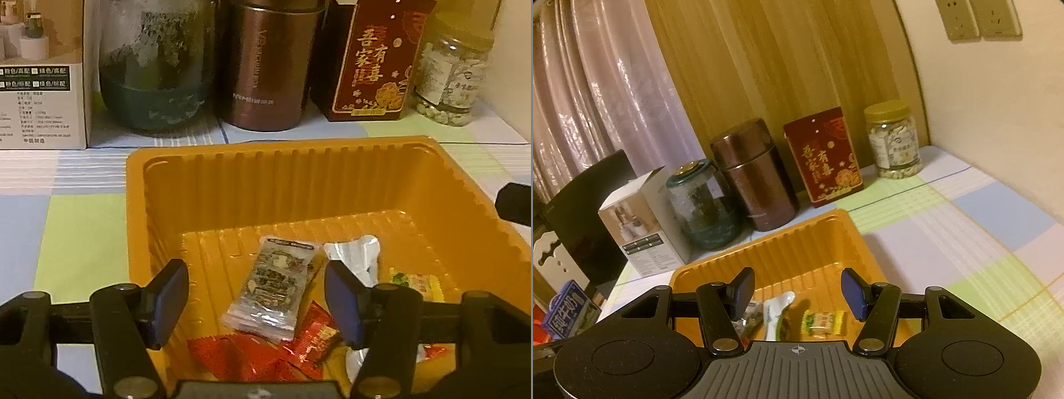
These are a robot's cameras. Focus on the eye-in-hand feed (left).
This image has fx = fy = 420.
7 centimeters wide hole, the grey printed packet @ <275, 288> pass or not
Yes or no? Yes
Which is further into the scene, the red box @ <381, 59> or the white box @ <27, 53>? The red box
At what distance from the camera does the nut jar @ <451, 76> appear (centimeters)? Around 51.0 centimeters
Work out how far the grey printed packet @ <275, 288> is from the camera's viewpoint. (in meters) Around 0.266 meters
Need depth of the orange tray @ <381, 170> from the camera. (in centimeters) Around 35.8 centimeters
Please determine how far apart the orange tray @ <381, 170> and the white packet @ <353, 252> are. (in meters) Around 0.095 meters
